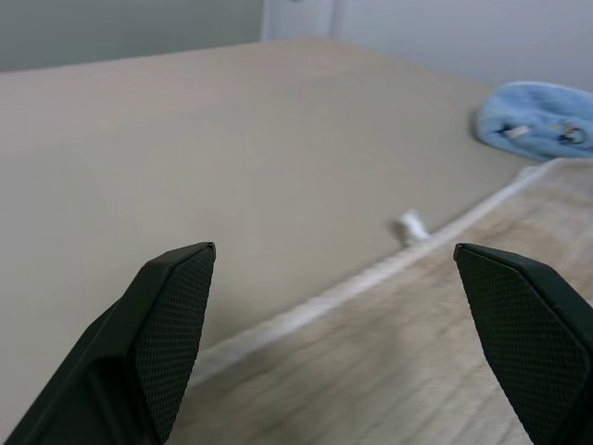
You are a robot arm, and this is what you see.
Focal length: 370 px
distance camera to the white edging at (306,311) - 17.6 centimeters.
point (523,208) camera range - 29.2 centimeters.
point (163,410) or point (280,337) in front - Point (163,410).
point (572,382) distance from lens - 6.0 centimeters.
